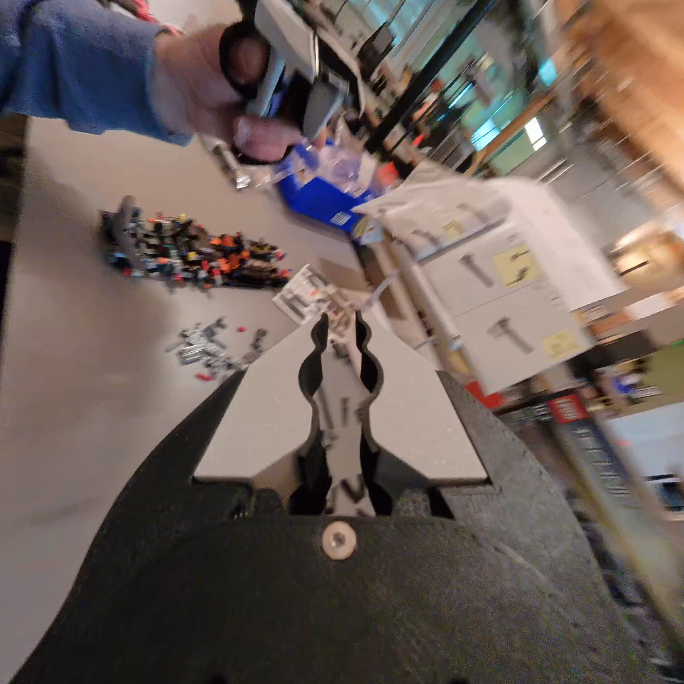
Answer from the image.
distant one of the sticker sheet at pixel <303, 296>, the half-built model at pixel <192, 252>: the sticker sheet
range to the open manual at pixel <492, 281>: 47.7 centimetres
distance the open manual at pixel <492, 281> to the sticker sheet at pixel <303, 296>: 32.7 centimetres
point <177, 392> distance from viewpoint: 31.7 centimetres
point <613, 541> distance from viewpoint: 42.1 centimetres
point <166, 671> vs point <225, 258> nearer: point <166, 671>
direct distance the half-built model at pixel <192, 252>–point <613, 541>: 72.1 centimetres
